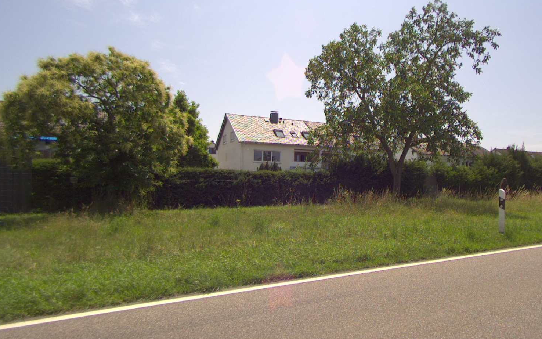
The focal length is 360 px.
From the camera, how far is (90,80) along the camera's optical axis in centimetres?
1199

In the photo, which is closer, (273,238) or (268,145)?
(273,238)

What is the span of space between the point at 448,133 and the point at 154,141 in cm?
1345

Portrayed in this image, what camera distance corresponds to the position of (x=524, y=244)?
7784 millimetres

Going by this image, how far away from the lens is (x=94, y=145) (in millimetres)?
12085

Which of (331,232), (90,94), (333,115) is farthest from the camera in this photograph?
(333,115)

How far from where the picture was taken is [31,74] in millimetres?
10503

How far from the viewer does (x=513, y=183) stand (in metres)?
27.2

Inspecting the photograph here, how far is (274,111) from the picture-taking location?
54957 millimetres

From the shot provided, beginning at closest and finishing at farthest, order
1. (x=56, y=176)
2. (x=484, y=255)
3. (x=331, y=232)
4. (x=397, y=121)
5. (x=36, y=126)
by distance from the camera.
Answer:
1. (x=484, y=255)
2. (x=331, y=232)
3. (x=36, y=126)
4. (x=56, y=176)
5. (x=397, y=121)

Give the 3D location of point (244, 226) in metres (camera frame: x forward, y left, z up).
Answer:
(9.22, 0.65, -1.39)

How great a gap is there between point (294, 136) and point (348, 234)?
43.5 meters

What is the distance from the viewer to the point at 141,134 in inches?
554

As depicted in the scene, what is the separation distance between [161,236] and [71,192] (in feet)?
30.3

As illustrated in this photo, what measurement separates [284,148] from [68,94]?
39923 mm

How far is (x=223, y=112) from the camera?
52651 mm

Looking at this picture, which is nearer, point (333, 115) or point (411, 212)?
point (411, 212)

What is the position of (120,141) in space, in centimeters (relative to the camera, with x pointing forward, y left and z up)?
(1210, 483, 87)

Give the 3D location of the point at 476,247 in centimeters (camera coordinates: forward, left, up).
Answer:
(731, -433, -159)

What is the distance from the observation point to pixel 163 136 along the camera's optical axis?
13452 millimetres

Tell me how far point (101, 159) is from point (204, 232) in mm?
6336

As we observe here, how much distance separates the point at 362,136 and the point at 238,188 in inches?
282

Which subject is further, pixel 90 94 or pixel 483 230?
pixel 90 94
